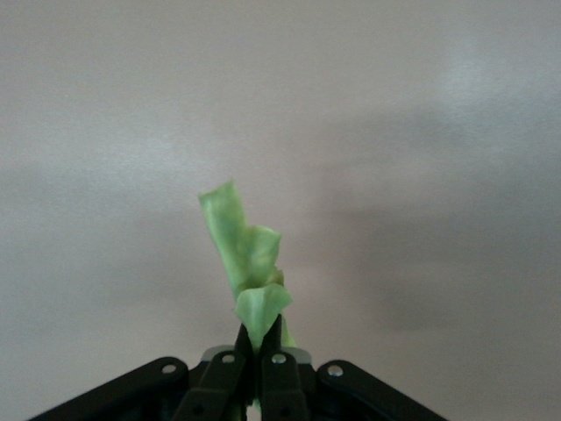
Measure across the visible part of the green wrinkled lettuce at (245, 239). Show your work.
Real span ~ 6.2 cm
Edges: (228, 182), (272, 323)
Apparent span = sqrt((272 - 228)**2 + (323 - 182)**2) = 148 px
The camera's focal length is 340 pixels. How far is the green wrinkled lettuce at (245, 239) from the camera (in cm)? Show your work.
Depth = focal length * real span / apparent span = 340 * 6.2 / 148 = 14.2 cm
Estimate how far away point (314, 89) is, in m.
0.262
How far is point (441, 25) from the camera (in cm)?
24.9
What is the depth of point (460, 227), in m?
0.277
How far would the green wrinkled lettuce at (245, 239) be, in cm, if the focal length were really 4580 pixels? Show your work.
Depth = focal length * real span / apparent span = 4580 * 6.2 / 148 = 191.9 cm
